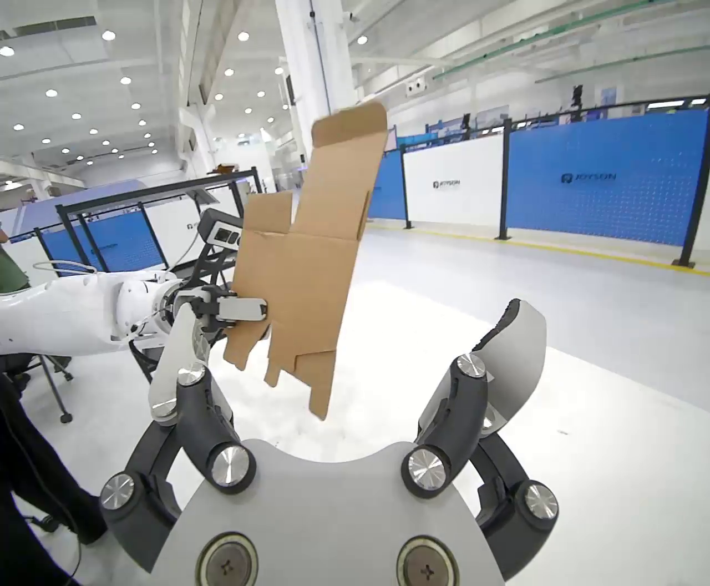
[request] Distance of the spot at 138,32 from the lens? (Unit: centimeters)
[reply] 331 cm
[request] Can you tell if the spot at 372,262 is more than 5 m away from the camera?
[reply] no
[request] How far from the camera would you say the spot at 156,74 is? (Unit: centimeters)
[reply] 419 cm
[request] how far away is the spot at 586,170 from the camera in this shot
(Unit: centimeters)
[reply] 202 cm
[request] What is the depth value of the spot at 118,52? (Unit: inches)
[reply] 137 in
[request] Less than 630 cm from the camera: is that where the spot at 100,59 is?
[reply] yes
